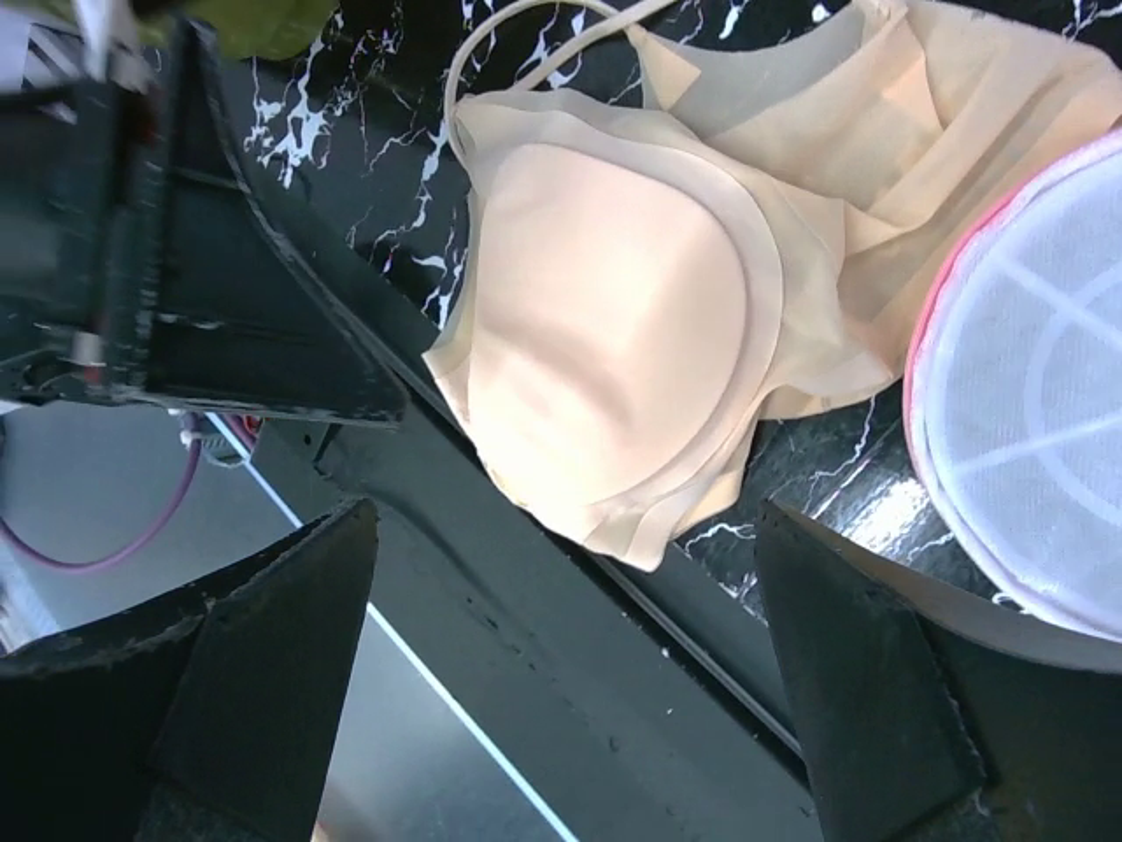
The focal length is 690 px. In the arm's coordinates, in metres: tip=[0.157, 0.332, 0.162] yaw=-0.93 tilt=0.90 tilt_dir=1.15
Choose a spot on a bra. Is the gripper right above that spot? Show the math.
Bra: pixel (707, 262)
Spot straight below the gripper: (747, 444)
Error right in the picture ≈ -0.009 m
Error up in the picture ≈ 0.067 m
Picture right, in the arm's axes = (cos(yaw), sin(yaw)) = (cos(-0.93), sin(-0.93)) = (0.598, -0.802)
Picture up, in the arm's axes = (-sin(yaw), cos(yaw)) = (0.802, 0.598)
Move = error right × picture right + error up × picture up = -0.009 × (0.598, -0.802) + 0.067 × (0.802, 0.598) = (0.048, 0.047) m
Target = tip + move = (0.157, 0.332) + (0.048, 0.047) = (0.205, 0.379) m
Distance to move = √(0.048² + 0.047²) = 0.067 m
Lined up (within 0.02 m)? 0.067 ≥ 0.02, so no
